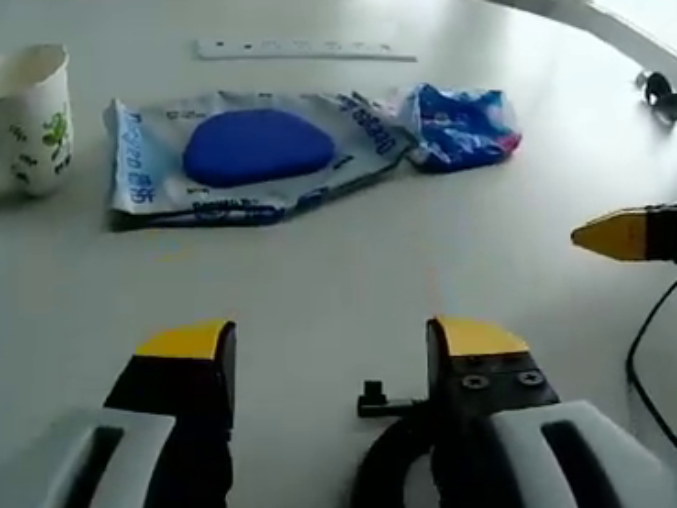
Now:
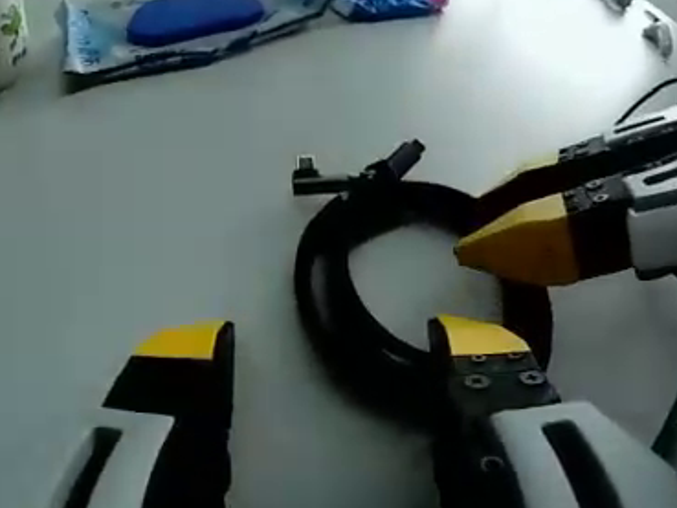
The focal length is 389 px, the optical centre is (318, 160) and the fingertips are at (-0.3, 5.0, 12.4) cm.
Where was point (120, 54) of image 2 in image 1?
[175, 193]
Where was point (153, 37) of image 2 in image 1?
[212, 174]
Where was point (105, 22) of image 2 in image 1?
[160, 139]
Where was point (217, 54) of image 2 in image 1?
[284, 212]
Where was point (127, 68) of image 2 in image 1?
[183, 216]
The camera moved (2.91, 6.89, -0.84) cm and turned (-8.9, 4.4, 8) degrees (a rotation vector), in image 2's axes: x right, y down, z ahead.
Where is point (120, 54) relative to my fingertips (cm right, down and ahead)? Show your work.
Same point in image 1: (175, 193)
Lens distortion: too large to triangulate
Depth by eye: about 22.7 cm
Right of the camera: about -13.2 cm
Down from the camera: about -7.0 cm
Offset = (right, down, depth) - fingertips = (-13.2, -7.0, 22.7) - (-0.3, 5.0, 12.4) = (-12.9, -12.0, 10.3) cm
Between the fingers? no
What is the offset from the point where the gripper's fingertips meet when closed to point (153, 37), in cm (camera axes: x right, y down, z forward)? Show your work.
Same point in image 1: (212, 174)
Lens distortion: too large to triangulate
Depth by eye: about 24.3 cm
Right of the camera: about -11.5 cm
Down from the camera: about -8.5 cm
Offset = (right, down, depth) - fingertips = (-11.5, -8.5, 24.3) - (-0.3, 5.0, 12.4) = (-11.2, -13.5, 11.9) cm
Between the fingers? no
